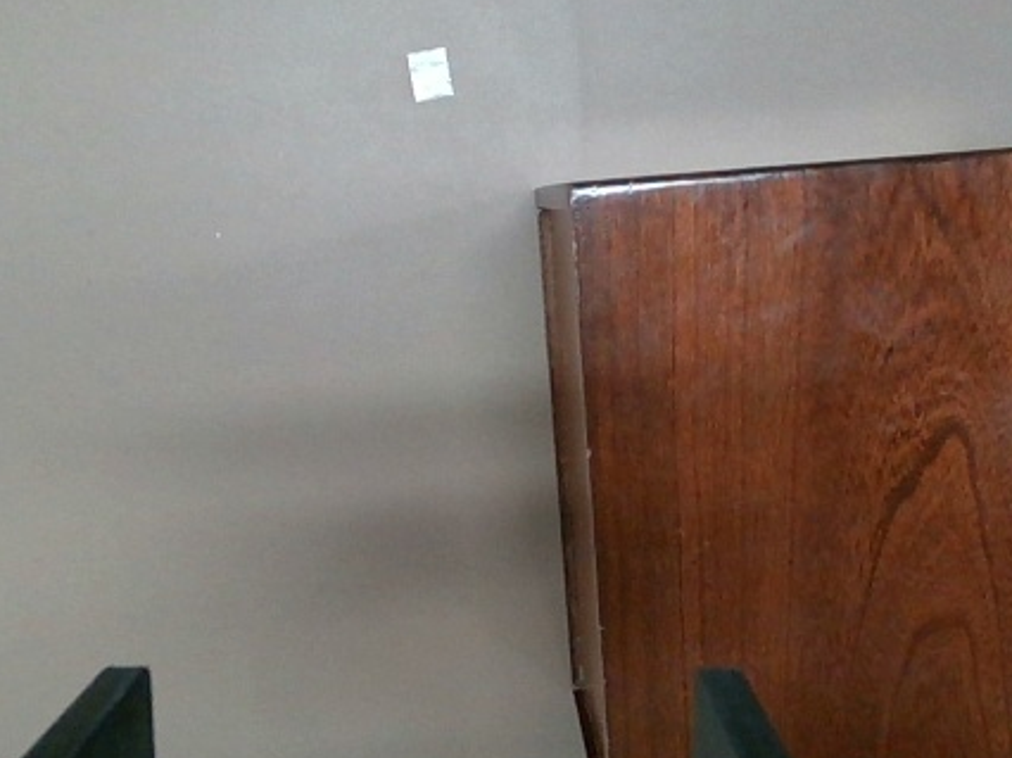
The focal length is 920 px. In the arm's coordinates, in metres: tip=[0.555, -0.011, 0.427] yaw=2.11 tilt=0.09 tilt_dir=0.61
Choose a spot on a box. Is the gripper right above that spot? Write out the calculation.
Box: at (880, 478)
Spot straight below the gripper: (462, 323)
Gap right in the picture ≈ 0.183 m
Gap up in the picture ≈ -0.039 m
Picture right, in the arm's axes = (cos(yaw), sin(yaw)) = (cos(2.11), sin(2.11)) = (-0.513, 0.858)
Picture up, in the arm's axes = (-sin(yaw), cos(yaw)) = (-0.858, -0.513)
Move = gap right · picture right + gap up · picture up = 0.183 · (-0.513, 0.858) + (-0.039) · (-0.858, -0.513) = (-0.060, 0.177) m
Goal = tip + move = (0.555, -0.011) + (-0.060, 0.177) = (0.495, 0.166) m
Length of the move = √((-0.060)² + 0.177²) = 0.187 m
Lined up (within 0.02 m)? 0.187 ≥ 0.02, so no
